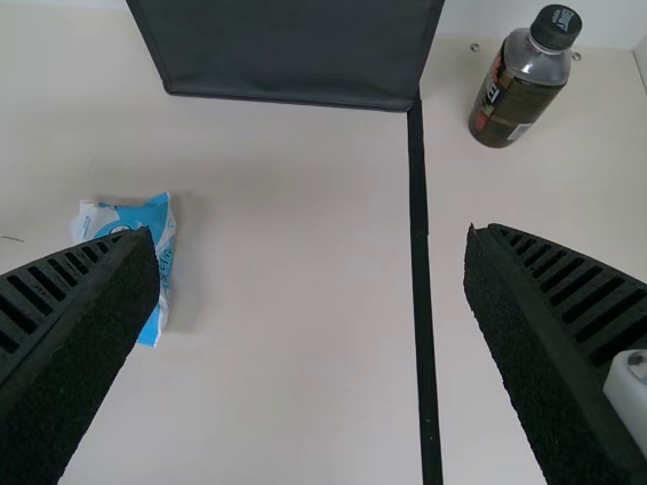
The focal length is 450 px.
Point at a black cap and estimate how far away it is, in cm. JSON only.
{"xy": [557, 24], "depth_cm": 39.6}
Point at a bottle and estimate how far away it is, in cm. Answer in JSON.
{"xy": [527, 76], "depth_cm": 42.8}
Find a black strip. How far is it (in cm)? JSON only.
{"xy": [417, 179], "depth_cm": 50.4}
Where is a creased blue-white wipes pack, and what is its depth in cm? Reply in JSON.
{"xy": [100, 219], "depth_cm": 40.1}
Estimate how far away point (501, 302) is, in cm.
9.2
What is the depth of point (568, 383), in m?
0.065
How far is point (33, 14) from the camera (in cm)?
57.2
